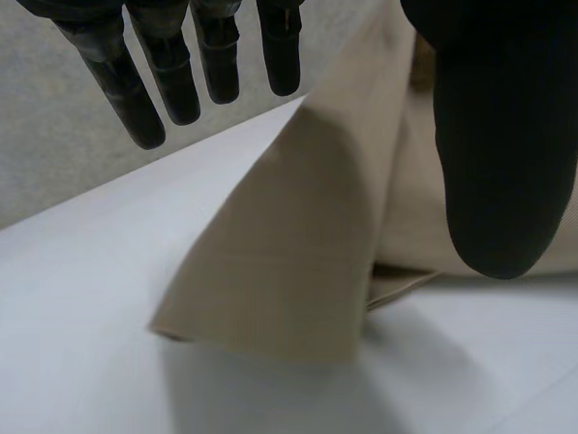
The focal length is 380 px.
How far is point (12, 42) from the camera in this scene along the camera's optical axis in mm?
462

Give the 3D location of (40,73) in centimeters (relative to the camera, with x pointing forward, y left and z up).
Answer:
(48.2, 32.0, 18.5)

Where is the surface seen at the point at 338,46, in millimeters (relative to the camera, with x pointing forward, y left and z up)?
(614, -80, 276)

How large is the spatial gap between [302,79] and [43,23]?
1.181 ft

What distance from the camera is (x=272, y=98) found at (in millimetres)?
605

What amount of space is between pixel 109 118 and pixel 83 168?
0.264ft

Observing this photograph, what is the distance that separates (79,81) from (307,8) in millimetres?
346

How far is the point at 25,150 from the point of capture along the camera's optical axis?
0.505 metres

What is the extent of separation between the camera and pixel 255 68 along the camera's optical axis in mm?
580

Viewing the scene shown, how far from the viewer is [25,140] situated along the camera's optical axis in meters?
0.501

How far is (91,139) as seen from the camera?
0.530 m

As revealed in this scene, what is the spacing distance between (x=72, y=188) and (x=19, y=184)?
64 millimetres

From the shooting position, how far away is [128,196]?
0.470 meters

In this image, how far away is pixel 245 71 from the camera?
1.889ft

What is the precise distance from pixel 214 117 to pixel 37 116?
0.772 feet

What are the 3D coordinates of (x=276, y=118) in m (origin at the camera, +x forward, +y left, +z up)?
(0.568, 0.019, 0.147)

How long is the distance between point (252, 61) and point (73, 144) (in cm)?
28.4

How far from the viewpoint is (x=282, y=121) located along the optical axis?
0.552m
